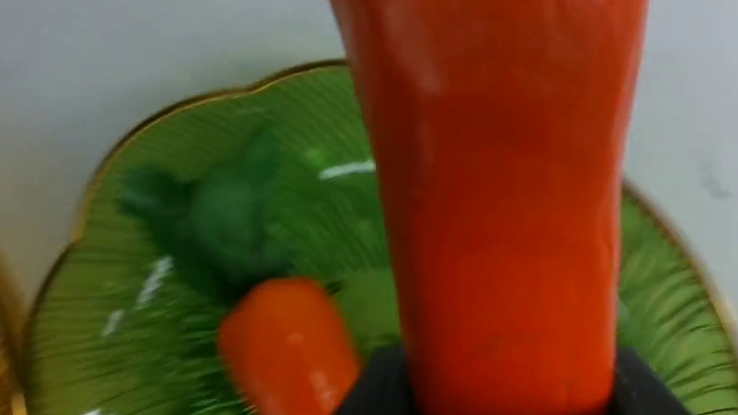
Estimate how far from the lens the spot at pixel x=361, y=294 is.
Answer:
29.1 cm
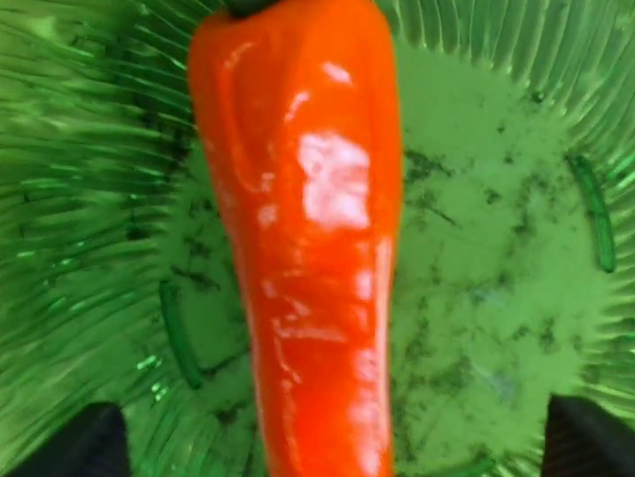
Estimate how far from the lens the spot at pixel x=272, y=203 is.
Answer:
14.5 cm
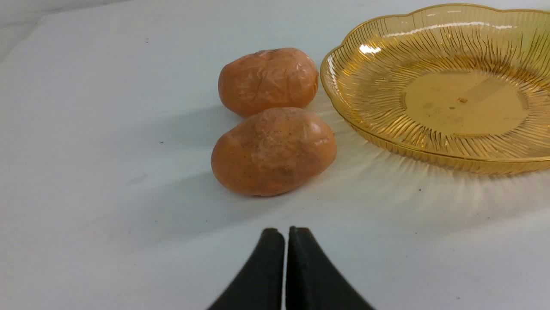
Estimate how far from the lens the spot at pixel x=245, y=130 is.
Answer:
27.0 cm
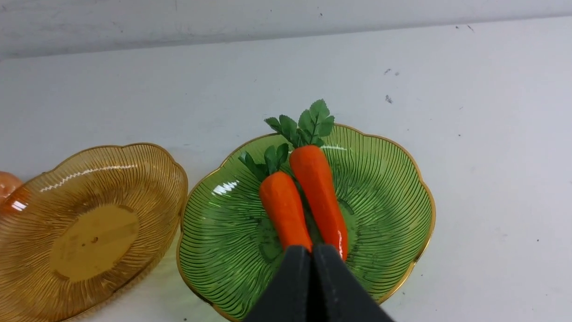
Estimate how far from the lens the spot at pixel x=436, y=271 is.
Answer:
37.8 cm
